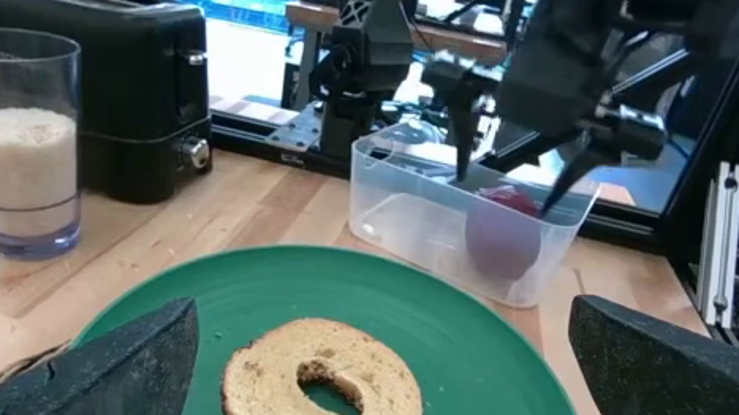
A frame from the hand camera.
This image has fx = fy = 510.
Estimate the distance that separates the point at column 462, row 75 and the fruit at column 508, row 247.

~138 millimetres.

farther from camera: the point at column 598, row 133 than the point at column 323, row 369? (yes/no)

Yes.

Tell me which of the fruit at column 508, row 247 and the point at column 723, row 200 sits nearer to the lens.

The fruit at column 508, row 247.

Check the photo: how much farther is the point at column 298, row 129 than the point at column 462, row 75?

~238 millimetres.

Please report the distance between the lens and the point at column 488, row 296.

~428 millimetres.

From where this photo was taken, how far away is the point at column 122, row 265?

~377 millimetres.

